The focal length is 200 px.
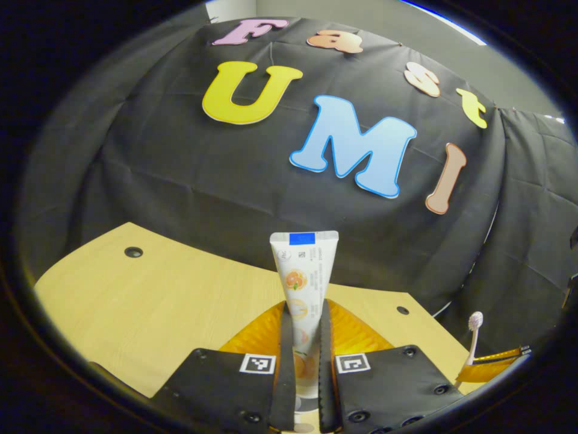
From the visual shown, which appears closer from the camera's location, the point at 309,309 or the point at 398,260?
the point at 309,309

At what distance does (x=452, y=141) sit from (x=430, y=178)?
0.231 metres

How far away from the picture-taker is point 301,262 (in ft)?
0.329

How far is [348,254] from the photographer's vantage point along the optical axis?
652 millimetres

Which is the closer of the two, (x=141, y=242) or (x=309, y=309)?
(x=309, y=309)

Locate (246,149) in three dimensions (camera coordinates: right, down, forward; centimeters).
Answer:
(-13.7, -24.3, 56.7)

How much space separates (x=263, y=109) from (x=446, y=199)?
74.6cm

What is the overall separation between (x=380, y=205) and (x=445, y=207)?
0.293m

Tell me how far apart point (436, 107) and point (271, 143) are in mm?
670

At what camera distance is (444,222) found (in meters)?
0.563

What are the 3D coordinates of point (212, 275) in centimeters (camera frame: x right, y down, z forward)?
(-22.7, 18.8, 50.7)

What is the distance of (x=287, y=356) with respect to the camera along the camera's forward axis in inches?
2.78

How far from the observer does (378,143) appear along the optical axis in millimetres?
538

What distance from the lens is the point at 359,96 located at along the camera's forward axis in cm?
49.4

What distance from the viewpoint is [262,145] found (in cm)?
56.3

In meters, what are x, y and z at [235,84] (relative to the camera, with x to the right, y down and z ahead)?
(-0.193, -0.511, 0.488)

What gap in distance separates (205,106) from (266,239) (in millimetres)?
576

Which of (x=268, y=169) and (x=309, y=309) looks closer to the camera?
(x=309, y=309)

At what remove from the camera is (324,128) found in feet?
1.772

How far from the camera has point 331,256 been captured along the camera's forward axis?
10.1 cm

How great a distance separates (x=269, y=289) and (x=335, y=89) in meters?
0.752
